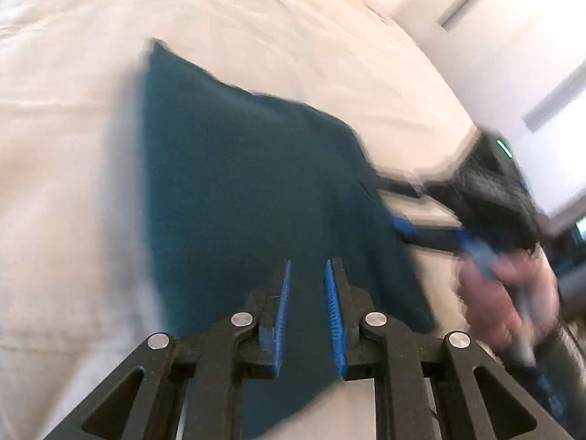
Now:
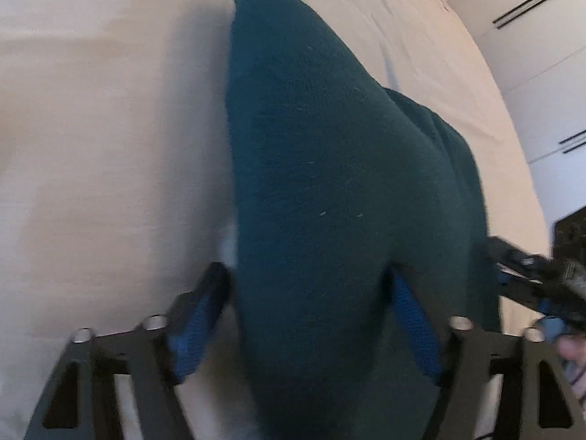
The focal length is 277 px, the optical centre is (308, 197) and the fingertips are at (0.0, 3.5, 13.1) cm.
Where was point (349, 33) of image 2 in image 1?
[258, 69]
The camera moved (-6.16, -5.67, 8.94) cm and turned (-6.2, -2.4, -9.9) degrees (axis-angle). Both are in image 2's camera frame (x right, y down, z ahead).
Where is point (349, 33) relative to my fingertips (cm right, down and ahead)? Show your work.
In image 1: (258, 69)
Lens distortion: too large to triangulate
Depth by eye ≈ 25.7 cm
Right of the camera ≈ 4.3 cm
Down from the camera ≈ -17.4 cm
From the fingertips = (right, down, depth) − fingertips = (4.3, -17.4, 25.7) − (0.0, 3.5, 13.1) = (4.3, -20.9, 12.6) cm
If I closed now, would that point be between the fingertips? no
